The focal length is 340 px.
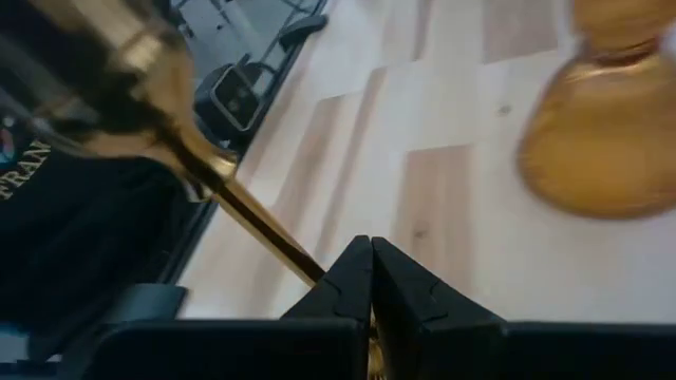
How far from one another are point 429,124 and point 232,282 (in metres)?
0.152

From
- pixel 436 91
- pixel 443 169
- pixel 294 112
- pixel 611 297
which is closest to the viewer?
pixel 611 297

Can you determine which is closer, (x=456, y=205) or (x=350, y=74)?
(x=456, y=205)

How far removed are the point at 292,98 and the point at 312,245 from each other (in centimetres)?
16.5

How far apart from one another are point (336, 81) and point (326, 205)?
13.5 centimetres

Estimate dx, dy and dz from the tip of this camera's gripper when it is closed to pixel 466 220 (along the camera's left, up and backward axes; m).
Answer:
(-0.050, 0.005, -0.054)

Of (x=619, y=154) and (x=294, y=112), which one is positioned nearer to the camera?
(x=619, y=154)

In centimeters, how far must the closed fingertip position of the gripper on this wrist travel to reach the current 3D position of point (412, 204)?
7.9

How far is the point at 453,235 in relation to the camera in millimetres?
161

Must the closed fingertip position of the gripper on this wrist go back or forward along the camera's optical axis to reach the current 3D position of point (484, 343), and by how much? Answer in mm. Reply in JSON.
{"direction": "back", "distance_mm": 72}

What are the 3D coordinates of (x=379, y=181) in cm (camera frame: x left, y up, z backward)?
(-2.4, 0.7, -20.2)

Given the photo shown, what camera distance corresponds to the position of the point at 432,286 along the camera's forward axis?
0.070m

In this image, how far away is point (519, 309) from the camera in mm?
130

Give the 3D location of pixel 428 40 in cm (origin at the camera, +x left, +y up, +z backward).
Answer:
(-7.2, 12.3, -27.7)

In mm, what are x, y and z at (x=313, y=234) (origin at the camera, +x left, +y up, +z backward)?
(15, -25, -198)

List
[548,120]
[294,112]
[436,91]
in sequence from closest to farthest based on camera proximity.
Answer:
[548,120], [436,91], [294,112]

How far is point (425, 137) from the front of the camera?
0.685 feet

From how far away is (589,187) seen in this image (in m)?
0.140

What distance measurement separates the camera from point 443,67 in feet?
0.810

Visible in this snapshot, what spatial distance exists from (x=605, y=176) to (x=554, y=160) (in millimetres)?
20

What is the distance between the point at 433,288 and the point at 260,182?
0.199 meters

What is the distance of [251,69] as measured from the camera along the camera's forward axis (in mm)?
315

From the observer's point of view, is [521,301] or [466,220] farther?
[466,220]

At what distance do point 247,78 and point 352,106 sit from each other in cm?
10.2

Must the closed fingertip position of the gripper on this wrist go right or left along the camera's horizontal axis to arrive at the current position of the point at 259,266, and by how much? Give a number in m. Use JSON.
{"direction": "left", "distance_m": 0.056}

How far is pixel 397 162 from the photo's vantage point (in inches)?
8.08

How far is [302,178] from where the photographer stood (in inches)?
9.18
